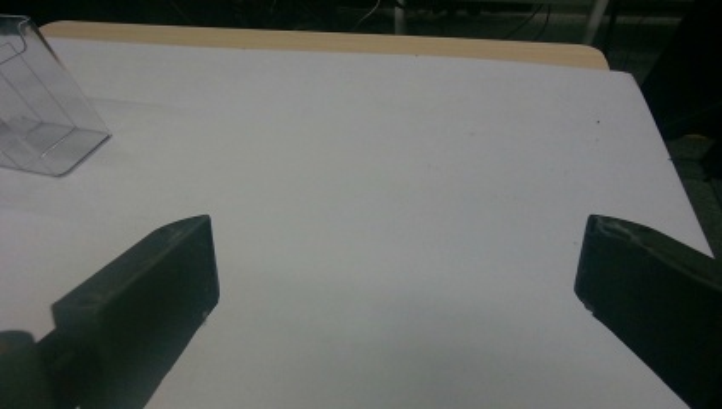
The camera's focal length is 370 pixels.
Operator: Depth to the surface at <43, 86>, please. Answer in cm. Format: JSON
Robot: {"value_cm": 25.8}
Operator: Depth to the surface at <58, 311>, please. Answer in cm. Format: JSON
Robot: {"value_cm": 5.5}
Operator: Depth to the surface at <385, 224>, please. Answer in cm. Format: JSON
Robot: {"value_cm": 23.9}
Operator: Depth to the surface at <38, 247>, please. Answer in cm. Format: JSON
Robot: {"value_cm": 24.6}
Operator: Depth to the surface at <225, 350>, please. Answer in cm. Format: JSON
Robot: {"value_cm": 19.1}
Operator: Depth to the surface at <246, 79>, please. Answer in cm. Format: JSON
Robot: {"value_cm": 37.9}
